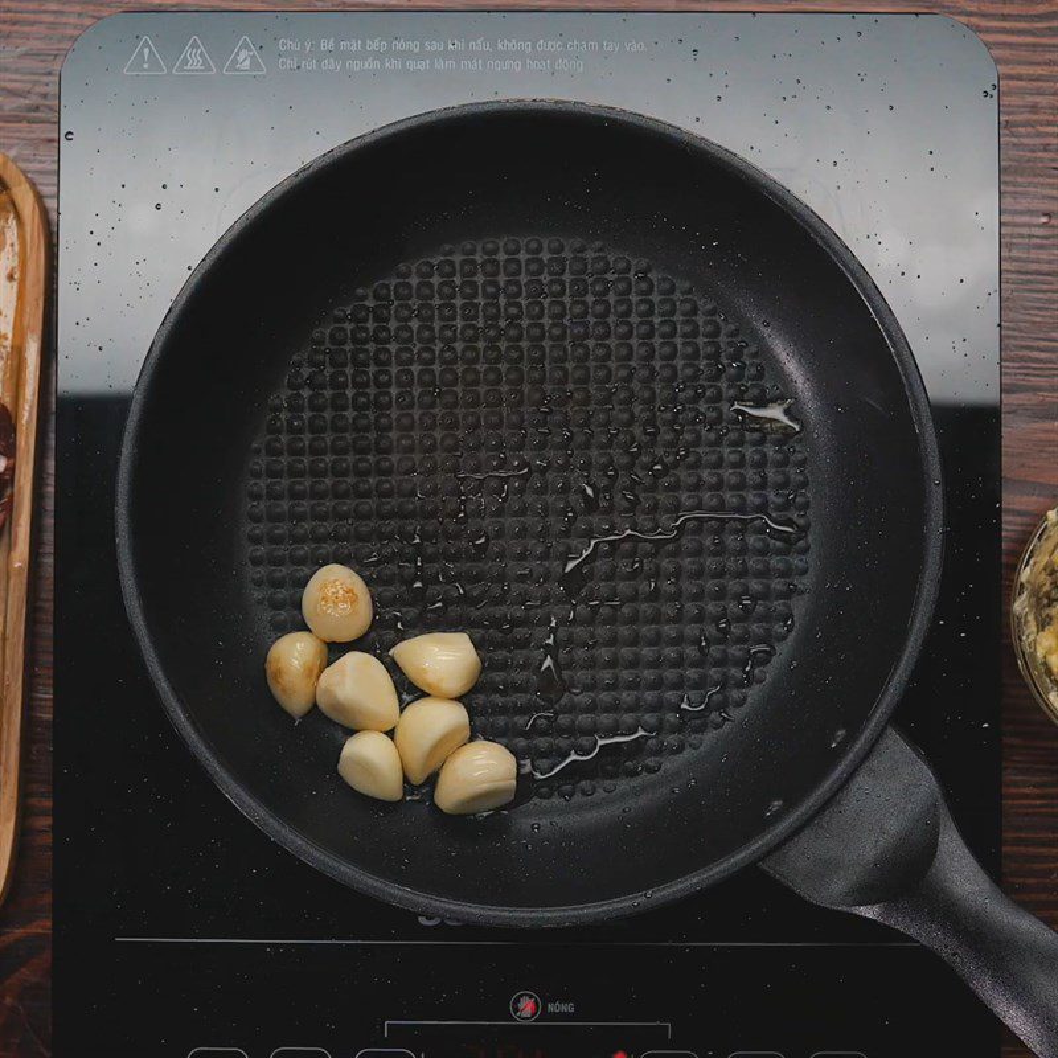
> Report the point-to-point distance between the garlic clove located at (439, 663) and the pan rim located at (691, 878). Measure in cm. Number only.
10.3
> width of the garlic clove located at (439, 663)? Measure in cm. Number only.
2.0
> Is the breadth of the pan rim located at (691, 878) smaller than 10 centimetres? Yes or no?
no
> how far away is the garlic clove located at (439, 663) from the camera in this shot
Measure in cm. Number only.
50.5
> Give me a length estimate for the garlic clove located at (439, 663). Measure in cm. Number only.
2.9
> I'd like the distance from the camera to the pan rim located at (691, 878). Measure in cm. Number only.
46.7
